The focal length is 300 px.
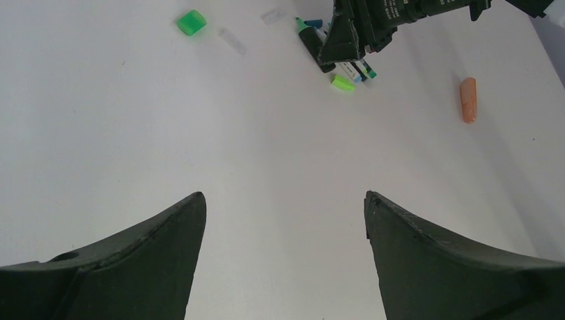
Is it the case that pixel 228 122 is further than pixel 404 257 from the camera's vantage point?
Yes

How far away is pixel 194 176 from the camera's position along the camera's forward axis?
0.352 meters

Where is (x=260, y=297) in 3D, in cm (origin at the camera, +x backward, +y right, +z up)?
(-33.2, -2.5, -15.3)

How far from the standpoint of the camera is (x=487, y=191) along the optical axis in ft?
1.580

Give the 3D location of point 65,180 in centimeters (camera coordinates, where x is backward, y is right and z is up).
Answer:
(-31.2, -22.6, -2.2)

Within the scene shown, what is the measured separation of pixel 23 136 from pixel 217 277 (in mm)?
251

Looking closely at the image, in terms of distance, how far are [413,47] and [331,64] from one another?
7.47 inches

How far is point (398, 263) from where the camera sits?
0.101 m

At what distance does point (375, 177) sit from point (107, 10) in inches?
16.46

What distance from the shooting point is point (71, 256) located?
0.075 metres

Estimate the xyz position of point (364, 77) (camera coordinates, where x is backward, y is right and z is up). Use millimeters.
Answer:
(-472, 130, 131)

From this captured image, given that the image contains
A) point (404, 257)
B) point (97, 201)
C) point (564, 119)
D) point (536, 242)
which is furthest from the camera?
point (564, 119)

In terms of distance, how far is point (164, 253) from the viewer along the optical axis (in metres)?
0.099

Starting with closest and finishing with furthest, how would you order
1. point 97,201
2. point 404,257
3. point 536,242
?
1. point 404,257
2. point 97,201
3. point 536,242

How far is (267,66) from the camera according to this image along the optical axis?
0.429 meters

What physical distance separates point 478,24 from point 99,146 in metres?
0.732

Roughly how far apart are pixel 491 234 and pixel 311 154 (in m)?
0.316

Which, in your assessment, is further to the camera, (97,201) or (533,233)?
(533,233)

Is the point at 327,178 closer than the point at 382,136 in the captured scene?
Yes

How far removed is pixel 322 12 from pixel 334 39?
4.83 inches

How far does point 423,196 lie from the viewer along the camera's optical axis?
0.440 metres

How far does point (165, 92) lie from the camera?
1.221ft

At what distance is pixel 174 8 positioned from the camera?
413mm
